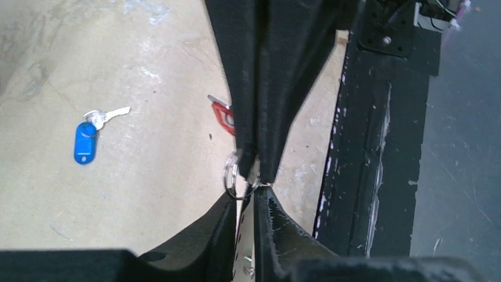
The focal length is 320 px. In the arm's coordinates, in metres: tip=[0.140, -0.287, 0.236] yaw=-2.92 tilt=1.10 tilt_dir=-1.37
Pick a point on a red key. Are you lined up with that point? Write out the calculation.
Red key: at (220, 115)
Spot straight below the gripper: (247, 209)
Gap right in the picture: about -0.036 m
Gap up in the picture: about 0.111 m
Picture right, in the arm's axes = (cos(yaw), sin(yaw)) = (cos(-2.92), sin(-2.92)) = (-0.976, -0.220)
Picture up, in the arm's axes = (-sin(yaw), cos(yaw)) = (0.220, -0.976)
Move = gap right * picture right + gap up * picture up = -0.036 * (-0.976, -0.220) + 0.111 * (0.220, -0.976) = (0.060, -0.100) m
Target = tip + move = (0.140, -0.287) + (0.060, -0.100) = (0.200, -0.387) m
Length of the move = sqrt(0.060^2 + (-0.100)^2) = 0.117 m
Lined up (within 0.02 m)? 0.117 >= 0.02, so no
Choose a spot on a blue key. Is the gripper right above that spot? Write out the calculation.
Blue key: at (86, 139)
Spot straight below the gripper: (247, 209)
Gap right in the picture: about -0.184 m
Gap up in the picture: about 0.074 m
Picture right, in the arm's axes = (cos(yaw), sin(yaw)) = (cos(-2.92), sin(-2.92)) = (-0.976, -0.220)
Picture up, in the arm's axes = (-sin(yaw), cos(yaw)) = (0.220, -0.976)
Move = gap right * picture right + gap up * picture up = -0.184 * (-0.976, -0.220) + 0.074 * (0.220, -0.976) = (0.196, -0.032) m
Target = tip + move = (0.140, -0.287) + (0.196, -0.032) = (0.336, -0.319) m
Length of the move = sqrt(0.196^2 + (-0.032)^2) = 0.199 m
Lined up (within 0.02 m)? 0.199 >= 0.02, so no
